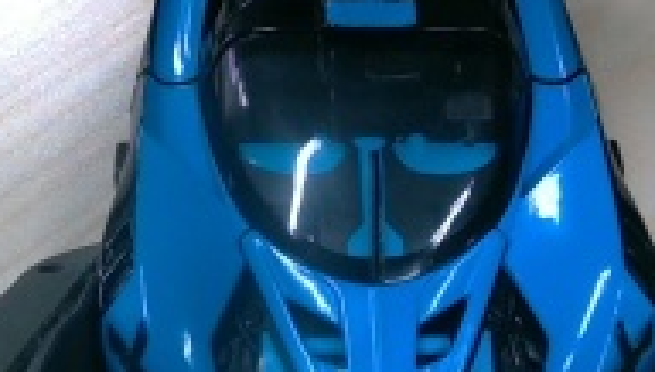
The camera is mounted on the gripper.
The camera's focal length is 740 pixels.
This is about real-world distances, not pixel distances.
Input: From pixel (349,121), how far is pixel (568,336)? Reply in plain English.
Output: Looks like 1.3 in.
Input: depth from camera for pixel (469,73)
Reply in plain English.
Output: I'd estimate 3.5 in.
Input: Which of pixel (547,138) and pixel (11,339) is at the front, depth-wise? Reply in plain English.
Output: Pixel (11,339) is closest.
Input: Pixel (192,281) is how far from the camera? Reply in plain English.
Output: 3.1 in from the camera.
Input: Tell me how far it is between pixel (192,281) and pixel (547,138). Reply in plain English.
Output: About 1.8 in.
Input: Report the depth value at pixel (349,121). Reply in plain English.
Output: Pixel (349,121) sits about 3.4 in away.
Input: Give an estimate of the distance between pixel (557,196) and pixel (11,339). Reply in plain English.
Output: 2.4 in or so.
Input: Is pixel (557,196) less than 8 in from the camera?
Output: yep
